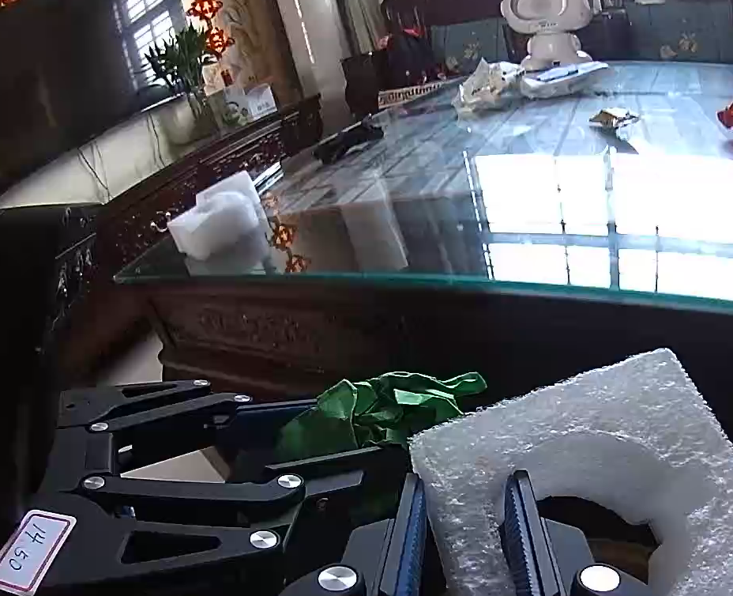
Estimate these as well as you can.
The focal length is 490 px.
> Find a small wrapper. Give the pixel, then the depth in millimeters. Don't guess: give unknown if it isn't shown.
x=614, y=117, 506 millimeters
